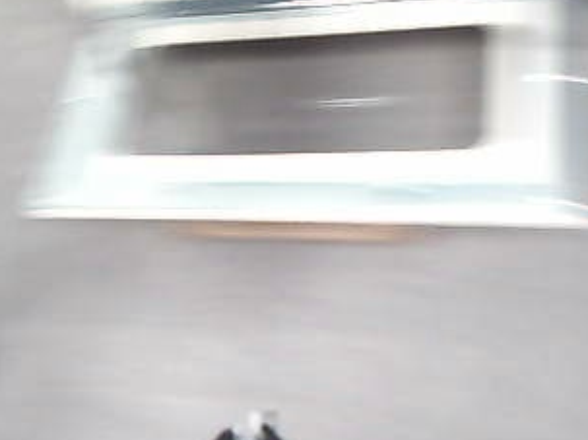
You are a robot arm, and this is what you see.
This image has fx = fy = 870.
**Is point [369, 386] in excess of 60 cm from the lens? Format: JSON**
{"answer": false}

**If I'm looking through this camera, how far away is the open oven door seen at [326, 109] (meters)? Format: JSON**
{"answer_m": 0.539}

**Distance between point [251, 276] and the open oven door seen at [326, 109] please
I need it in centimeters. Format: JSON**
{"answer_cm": 11.9}

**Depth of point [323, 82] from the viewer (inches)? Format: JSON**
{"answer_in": 21.7}

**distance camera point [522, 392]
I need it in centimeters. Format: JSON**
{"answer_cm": 41.9}

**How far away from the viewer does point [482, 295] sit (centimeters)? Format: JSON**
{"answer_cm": 45.1}

